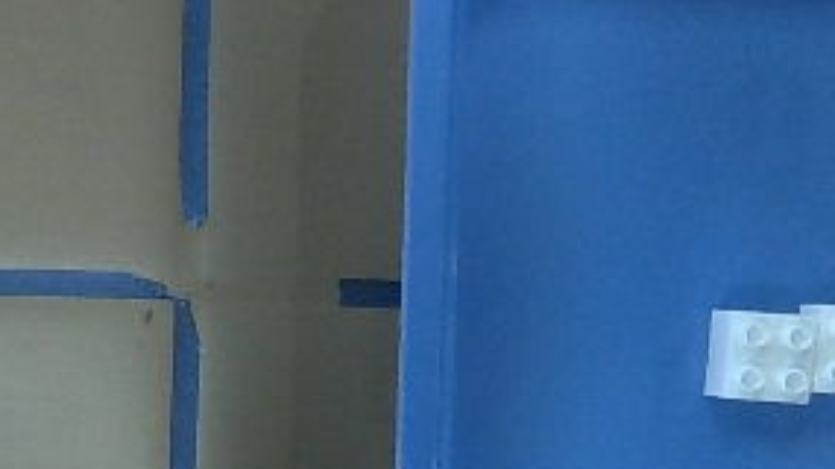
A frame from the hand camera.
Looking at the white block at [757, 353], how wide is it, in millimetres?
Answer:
~36 mm
